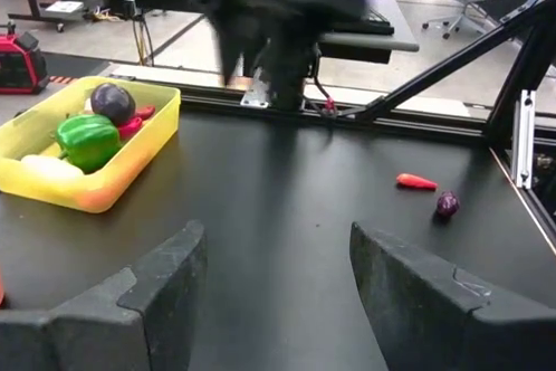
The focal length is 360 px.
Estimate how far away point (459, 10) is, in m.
4.221
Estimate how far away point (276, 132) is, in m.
0.621
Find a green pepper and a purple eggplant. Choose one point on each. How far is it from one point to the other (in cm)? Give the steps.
Green pepper: at (86, 134), depth: about 47.7 cm
Purple eggplant: at (449, 205), depth: about 45.3 cm
Difference across the image: about 47.6 cm
Depth difference = 47.7 - 45.3 = 2.4 cm
Total distance = sqrt(difference across the image^2 + depth difference^2) = sqrt(47.6^2 + 2.4^2) = 47.7 cm
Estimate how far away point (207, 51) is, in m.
3.242
